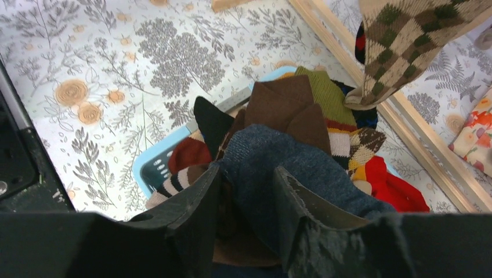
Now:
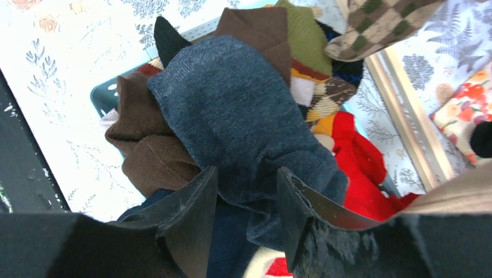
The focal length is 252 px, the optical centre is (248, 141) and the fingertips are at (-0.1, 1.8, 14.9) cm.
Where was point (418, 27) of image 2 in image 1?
[423, 69]
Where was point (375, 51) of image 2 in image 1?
[390, 94]
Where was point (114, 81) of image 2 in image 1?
[158, 158]
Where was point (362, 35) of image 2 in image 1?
[378, 81]
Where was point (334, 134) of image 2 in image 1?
[368, 178]
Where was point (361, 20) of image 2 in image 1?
[376, 69]
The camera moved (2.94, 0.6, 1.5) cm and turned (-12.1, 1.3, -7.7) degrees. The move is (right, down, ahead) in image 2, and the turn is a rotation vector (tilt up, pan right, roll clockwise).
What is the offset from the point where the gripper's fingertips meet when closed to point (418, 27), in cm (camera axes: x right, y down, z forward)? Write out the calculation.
In image 1: (423, 69)
Lens distortion: small
Corrected for the turn = (423, 69) rotated by (12.1, -1.3, 7.7) degrees = (440, 35)
Shift in x = 440 − 418 = 22 px
Pixels from centre = 440 − 248 = 192 px
Depth = (focal length × move right − pixels from centre × move ahead) / shift = (252 × 2.94 − 192 × 1.5) / 22 = (740.88 − 288) / 22 = 452.88 / 22 = 20.6 cm
Right of the camera ≈ 14.1 cm
Down from the camera ≈ -9.5 cm
Offset = (right, down, depth) − fingertips = (14.1, -9.5, 20.6) − (-0.1, 1.8, 14.9) = (14.2, -11.3, 5.7) cm
If I closed now, would that point be between the fingertips? no
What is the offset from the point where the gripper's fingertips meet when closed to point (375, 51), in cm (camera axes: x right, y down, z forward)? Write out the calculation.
In image 1: (390, 94)
Lens distortion: small
Corrected for the turn = (390, 94) rotated by (12.1, -1.3, 7.7) degrees = (399, 58)
Shift in x = 399 − 375 = 24 px
Pixels from centre = 399 − 248 = 151 px
Depth = (focal length × move right − pixels from centre × move ahead) / shift = (252 × 2.94 − 151 × 1.5) / 24 = (740.88 − 226.5) / 24 = 514.38 / 24 = 21.4 cm
Right of the camera ≈ 10.9 cm
Down from the camera ≈ -7.8 cm
Offset = (right, down, depth) − fingertips = (10.9, -7.8, 21.4) − (-0.1, 1.8, 14.9) = (11.0, -9.6, 6.5) cm
If I closed now, would that point be between the fingertips? no
